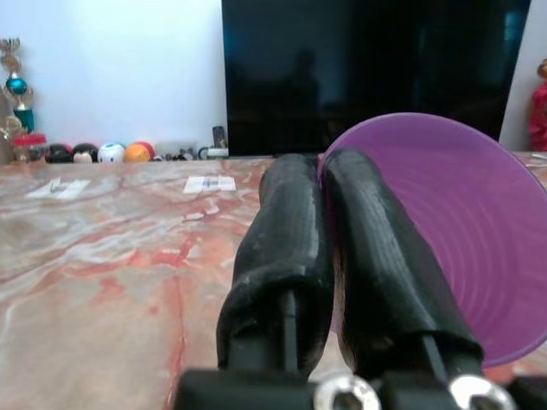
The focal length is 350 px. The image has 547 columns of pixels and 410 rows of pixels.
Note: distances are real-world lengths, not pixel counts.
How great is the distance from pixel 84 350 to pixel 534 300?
0.316 meters

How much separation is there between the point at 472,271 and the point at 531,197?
3.0cm

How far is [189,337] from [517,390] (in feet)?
0.945

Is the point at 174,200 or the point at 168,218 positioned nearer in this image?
the point at 168,218

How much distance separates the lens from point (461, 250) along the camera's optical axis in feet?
0.408

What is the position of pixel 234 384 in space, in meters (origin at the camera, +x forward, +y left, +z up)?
(0.050, 0.006, -0.026)

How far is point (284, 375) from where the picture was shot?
53 mm

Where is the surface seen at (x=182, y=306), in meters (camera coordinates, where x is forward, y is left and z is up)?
(0.347, 0.090, -0.100)

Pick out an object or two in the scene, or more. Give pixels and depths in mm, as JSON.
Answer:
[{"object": "purple bowl", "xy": [446, 231], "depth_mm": 128}]

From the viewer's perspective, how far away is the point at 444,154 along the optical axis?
118 millimetres

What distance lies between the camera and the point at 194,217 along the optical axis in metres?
0.550

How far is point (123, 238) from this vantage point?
18.98 inches

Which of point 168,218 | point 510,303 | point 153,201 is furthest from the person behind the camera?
point 153,201

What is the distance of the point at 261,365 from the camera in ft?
0.207

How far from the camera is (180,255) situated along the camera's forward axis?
1.452ft

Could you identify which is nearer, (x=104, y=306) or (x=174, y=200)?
(x=104, y=306)

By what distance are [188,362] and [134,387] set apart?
0.139 ft

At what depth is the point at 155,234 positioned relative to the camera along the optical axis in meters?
0.497
